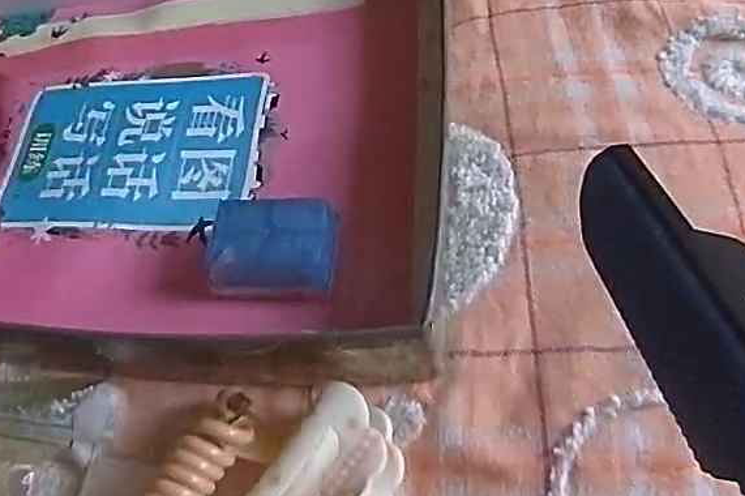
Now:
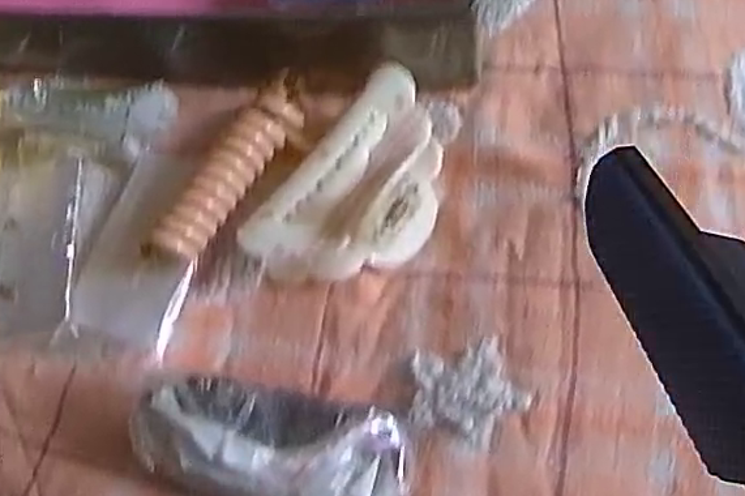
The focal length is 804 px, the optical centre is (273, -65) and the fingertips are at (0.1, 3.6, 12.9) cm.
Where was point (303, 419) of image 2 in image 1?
out of view
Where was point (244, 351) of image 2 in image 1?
out of view
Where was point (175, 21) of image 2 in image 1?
[111, 334]
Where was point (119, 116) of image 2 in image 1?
[65, 422]
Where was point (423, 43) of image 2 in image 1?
[376, 354]
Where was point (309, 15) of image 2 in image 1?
[251, 328]
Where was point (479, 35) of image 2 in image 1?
[440, 321]
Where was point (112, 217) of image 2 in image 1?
out of view
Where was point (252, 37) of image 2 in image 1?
[195, 347]
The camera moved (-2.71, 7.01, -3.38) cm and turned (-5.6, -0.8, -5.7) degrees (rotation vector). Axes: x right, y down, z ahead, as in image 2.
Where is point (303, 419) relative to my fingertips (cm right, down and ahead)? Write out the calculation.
Same point in image 1: out of view, so can't triangulate
Depth by eye ~ 18.1 cm
Right of the camera ~ 0.8 cm
Down from the camera ~ 12.6 cm
Offset = (right, down, depth) - fingertips = (0.8, 12.6, 18.1) - (0.1, 3.6, 12.9) = (0.7, 9.0, 5.2) cm
Is that point where the fingertips would close? no
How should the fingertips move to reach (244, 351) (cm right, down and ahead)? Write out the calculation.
Same point in image 1: out of view, so can't triangulate
Depth by eye ~ 22.0 cm
Right of the camera ~ -0.9 cm
Down from the camera ~ 12.6 cm
Offset = (right, down, depth) - fingertips = (-0.9, 12.6, 22.0) - (0.1, 3.6, 12.9) = (-1.0, 9.0, 9.1) cm
Is that point where the fingertips would close? no
